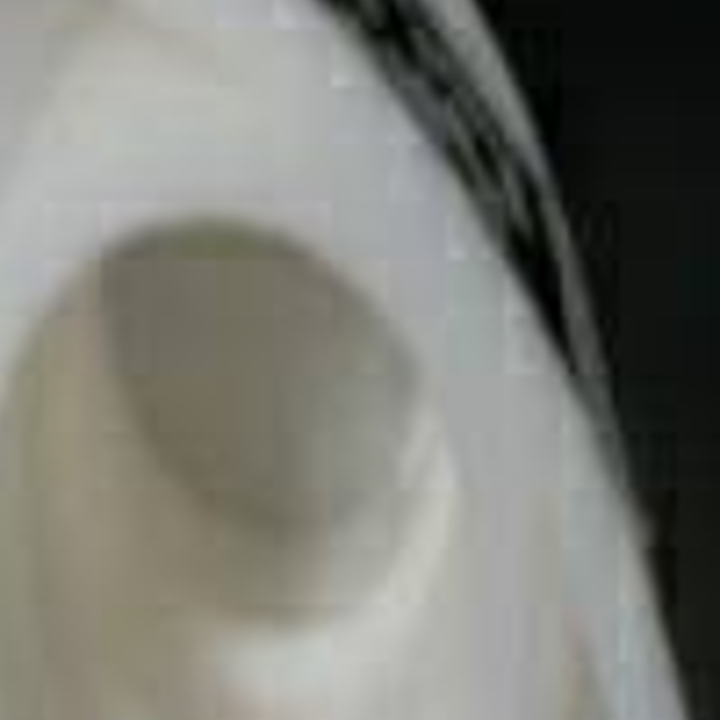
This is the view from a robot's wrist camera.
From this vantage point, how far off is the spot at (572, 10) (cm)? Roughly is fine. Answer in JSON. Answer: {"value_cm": 8}
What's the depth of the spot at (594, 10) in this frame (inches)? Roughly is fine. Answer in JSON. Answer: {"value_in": 3}
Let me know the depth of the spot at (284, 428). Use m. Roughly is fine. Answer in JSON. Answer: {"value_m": 0.08}
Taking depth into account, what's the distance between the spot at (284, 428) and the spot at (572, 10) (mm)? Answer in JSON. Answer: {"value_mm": 28}
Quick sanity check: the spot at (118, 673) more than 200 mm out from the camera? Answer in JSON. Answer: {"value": false}
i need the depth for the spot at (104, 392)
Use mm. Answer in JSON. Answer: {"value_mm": 81}
